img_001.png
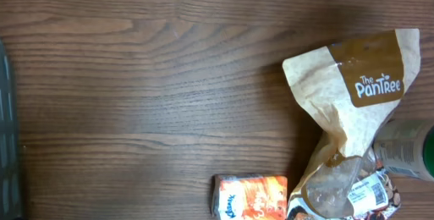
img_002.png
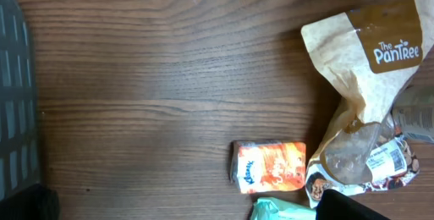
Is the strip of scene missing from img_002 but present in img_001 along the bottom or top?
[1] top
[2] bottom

[1]

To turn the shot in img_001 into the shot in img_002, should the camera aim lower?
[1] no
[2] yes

[2]

